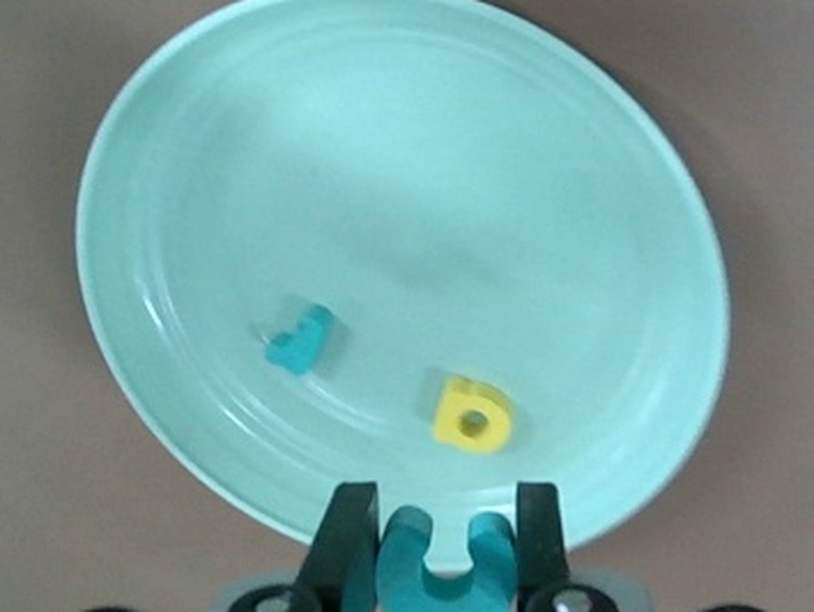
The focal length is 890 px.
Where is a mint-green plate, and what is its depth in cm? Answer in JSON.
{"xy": [396, 157], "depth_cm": 26.9}
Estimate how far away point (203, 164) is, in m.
0.276
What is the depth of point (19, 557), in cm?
37.4
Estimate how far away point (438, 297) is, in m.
0.286
